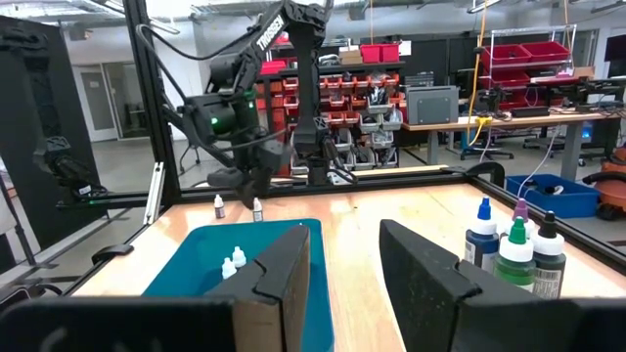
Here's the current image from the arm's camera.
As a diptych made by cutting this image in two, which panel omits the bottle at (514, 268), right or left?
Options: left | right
left
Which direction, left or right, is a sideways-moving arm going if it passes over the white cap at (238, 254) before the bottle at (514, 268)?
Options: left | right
right
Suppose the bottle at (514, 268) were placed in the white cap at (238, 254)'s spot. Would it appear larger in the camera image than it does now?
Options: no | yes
no
